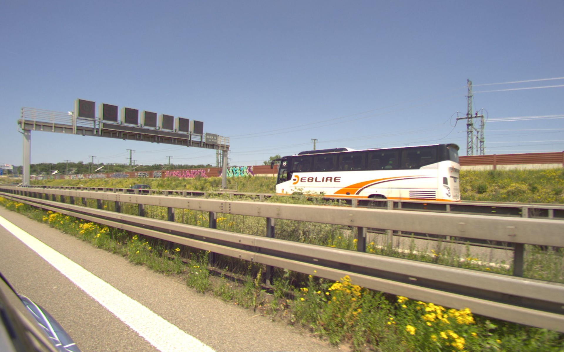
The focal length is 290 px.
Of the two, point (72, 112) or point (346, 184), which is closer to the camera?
point (346, 184)

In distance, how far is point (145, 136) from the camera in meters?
30.4

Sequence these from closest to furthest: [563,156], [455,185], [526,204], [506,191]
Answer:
[526,204], [506,191], [455,185], [563,156]

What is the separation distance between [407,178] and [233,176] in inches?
1763

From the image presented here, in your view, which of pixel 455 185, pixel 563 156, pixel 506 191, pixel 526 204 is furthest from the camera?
pixel 563 156

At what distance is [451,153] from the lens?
1274 cm

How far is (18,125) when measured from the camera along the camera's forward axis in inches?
923

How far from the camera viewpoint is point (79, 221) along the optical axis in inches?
359

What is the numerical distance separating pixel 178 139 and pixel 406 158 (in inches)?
1004

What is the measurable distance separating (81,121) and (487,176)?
29.8 meters

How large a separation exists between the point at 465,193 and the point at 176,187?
58072 millimetres

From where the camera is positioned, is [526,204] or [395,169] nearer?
[526,204]

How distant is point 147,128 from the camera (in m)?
30.2

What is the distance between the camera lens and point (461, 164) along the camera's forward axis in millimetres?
12418

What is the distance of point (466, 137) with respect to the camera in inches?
1548

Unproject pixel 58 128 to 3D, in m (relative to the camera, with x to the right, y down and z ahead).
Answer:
(-18.68, -3.85, 25.03)

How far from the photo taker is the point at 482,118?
126 feet

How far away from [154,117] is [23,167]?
38.2 feet

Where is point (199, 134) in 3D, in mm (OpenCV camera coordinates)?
(-9144, -4658, 34267)

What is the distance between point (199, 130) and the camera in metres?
34.5

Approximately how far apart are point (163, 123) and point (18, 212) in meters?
19.2

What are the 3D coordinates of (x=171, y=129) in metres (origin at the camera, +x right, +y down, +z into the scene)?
(-11.70, -4.84, 32.17)
